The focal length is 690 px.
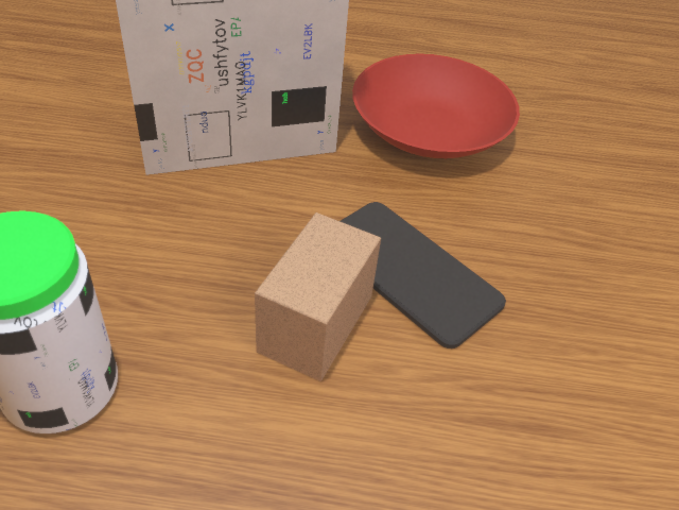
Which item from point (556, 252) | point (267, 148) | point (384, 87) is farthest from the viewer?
point (384, 87)

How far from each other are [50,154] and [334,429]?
1.208 ft

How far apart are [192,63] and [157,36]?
0.035 m

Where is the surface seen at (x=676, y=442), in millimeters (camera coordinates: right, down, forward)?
(228, 127, 465)

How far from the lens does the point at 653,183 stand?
65.3 cm

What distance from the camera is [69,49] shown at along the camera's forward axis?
73.7cm

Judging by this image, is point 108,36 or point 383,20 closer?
point 108,36

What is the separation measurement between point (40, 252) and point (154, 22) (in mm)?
224

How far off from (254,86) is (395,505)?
1.136 ft

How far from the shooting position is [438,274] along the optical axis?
0.543m

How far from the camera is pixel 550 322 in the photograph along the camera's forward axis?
0.529 metres

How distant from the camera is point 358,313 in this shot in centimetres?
50.8

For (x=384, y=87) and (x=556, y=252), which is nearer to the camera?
(x=556, y=252)

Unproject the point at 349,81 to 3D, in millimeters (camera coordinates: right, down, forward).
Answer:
(11, -185, 734)

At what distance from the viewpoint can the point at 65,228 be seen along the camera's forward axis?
37.9 centimetres

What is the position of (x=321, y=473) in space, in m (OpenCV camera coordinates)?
(-0.011, 0.137, 0.432)

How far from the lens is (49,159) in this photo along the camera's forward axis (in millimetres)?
614

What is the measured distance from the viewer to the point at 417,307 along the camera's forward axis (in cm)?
51.8

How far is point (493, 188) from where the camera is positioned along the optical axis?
0.631 meters

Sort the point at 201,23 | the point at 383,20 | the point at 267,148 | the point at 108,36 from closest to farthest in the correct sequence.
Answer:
the point at 201,23 → the point at 267,148 → the point at 108,36 → the point at 383,20

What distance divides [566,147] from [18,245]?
0.516m

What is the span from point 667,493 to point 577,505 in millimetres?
62
